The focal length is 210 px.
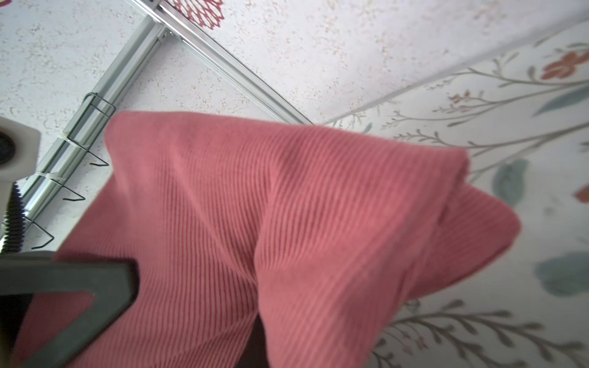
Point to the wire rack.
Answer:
(95, 101)

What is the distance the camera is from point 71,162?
371 millimetres

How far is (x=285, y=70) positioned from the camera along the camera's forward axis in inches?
14.73

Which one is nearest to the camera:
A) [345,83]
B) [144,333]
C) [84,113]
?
[144,333]

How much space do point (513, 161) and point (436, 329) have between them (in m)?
0.09

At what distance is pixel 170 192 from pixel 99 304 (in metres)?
0.05

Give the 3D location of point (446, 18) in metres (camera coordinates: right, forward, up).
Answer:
(0.128, 0.171, 0.125)

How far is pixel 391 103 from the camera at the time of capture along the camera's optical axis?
22.2cm

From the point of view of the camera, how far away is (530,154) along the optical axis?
98mm

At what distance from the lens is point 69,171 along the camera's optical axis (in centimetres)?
37.1

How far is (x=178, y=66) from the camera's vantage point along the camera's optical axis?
1.429 feet

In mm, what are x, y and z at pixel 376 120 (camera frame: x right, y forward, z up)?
(94, 230, 62)

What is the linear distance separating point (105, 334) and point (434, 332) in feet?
0.46

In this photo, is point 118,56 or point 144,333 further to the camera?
point 118,56

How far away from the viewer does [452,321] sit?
0.09 meters

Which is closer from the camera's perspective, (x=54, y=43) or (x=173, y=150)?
(x=173, y=150)

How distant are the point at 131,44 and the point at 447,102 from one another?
51.5 cm

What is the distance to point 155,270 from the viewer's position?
8.2 cm
